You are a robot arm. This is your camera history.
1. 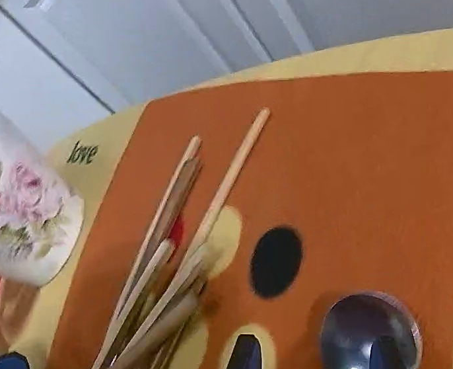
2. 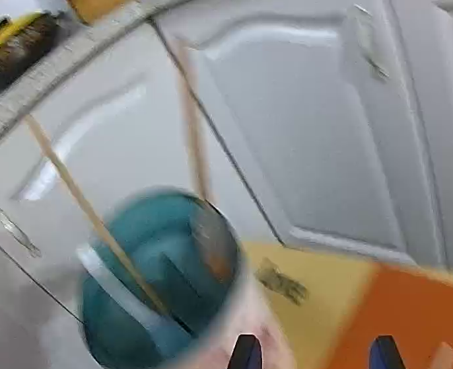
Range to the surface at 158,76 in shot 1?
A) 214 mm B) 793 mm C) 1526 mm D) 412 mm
B
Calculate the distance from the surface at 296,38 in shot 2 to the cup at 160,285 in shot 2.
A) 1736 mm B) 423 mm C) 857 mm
B
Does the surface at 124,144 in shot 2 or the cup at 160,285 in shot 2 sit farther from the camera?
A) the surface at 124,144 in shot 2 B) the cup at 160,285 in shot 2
A
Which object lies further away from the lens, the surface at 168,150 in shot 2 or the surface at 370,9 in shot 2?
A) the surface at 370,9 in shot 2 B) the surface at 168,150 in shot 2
B
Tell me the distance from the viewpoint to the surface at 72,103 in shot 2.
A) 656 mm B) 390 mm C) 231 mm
A
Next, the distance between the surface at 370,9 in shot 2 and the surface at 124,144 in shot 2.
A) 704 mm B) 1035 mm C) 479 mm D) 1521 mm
C
